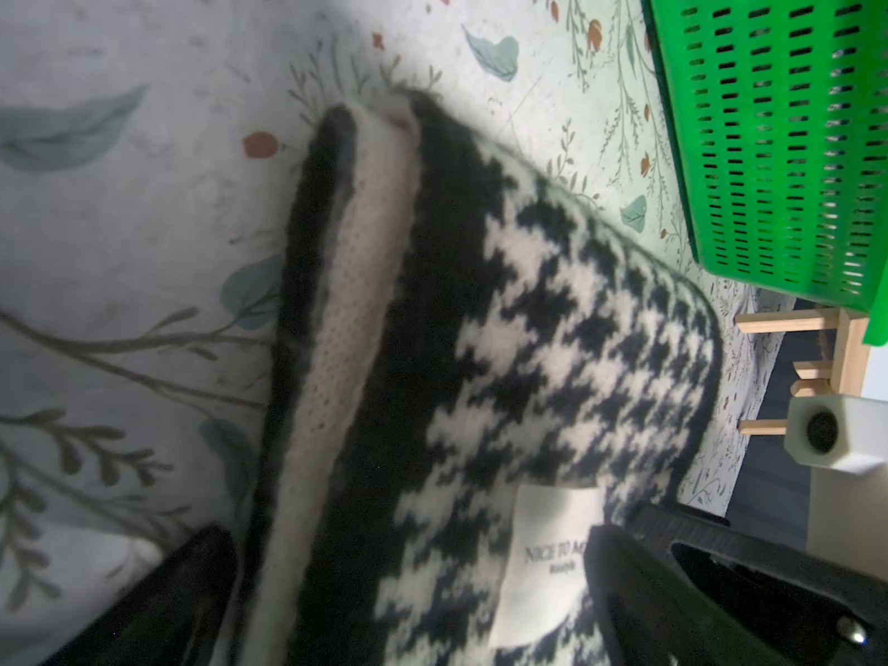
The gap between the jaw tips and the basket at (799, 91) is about 22.7cm.
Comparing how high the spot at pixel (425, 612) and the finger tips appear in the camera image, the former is lower.
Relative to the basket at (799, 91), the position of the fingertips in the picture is lower.
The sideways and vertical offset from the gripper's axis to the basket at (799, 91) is 16.5cm to the right and 10.1cm up.
